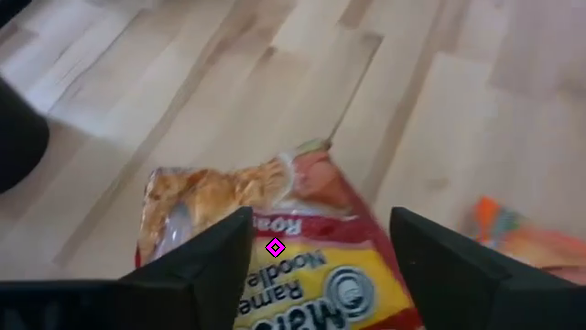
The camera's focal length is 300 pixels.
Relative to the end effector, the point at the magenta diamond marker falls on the left.
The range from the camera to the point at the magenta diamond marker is 0.135 meters.
